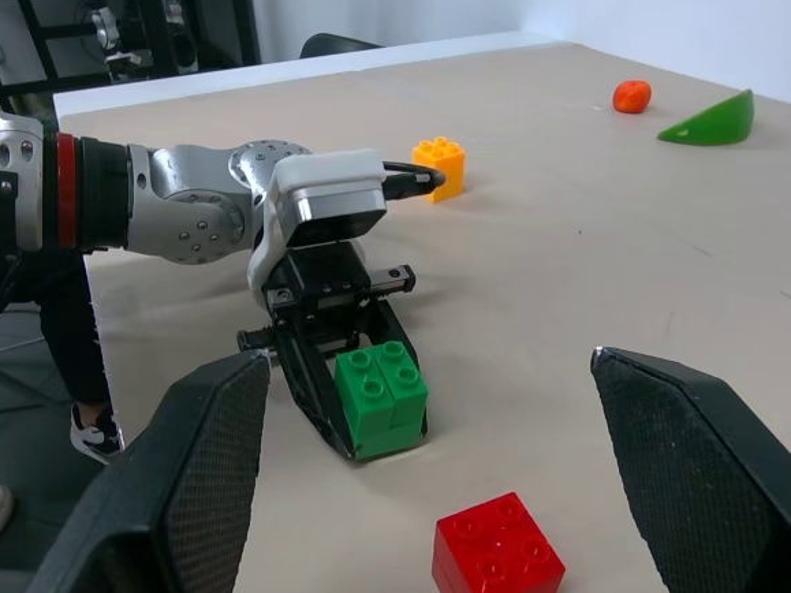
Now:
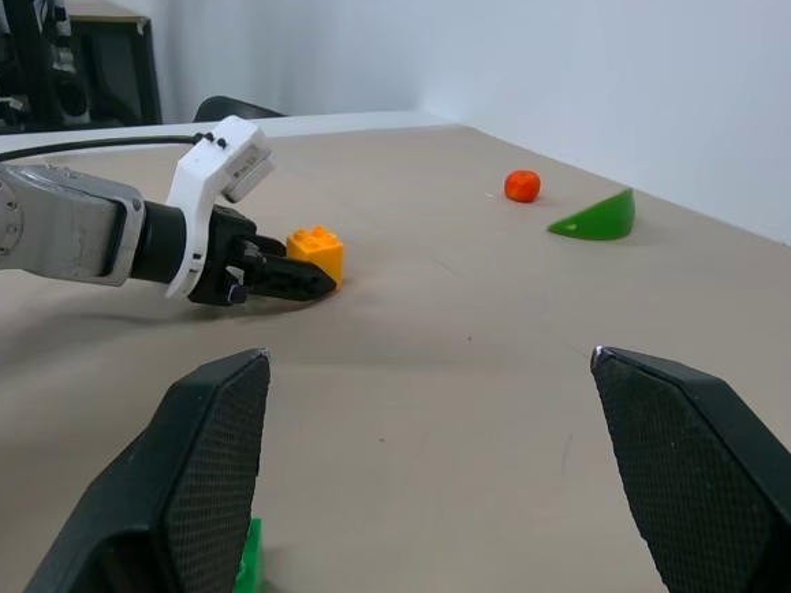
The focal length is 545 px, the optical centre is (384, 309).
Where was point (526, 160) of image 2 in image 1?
[635, 71]
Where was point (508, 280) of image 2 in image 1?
[618, 185]
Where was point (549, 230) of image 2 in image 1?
[660, 138]
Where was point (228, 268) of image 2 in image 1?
moved
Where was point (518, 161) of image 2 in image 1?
[627, 73]
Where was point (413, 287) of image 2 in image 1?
[526, 193]
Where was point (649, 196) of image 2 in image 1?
[768, 99]
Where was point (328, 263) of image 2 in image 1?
[452, 169]
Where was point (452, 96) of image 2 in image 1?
[556, 11]
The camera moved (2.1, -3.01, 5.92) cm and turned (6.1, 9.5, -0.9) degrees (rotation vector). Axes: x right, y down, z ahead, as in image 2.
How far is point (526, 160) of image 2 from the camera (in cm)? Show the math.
In image 1: (635, 71)
Lens distortion: small
Corrected for the turn = (635, 71) rotated by (-6.1, -9.5, 0.9) degrees = (528, 152)
Disparity in y = 152 - 160 = -8 px, too small to triangulate
Depth ≈ 79.4 cm
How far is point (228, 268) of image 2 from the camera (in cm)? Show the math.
In image 1: it moved, so can't triangulate
Depth ≈ 34.2 cm
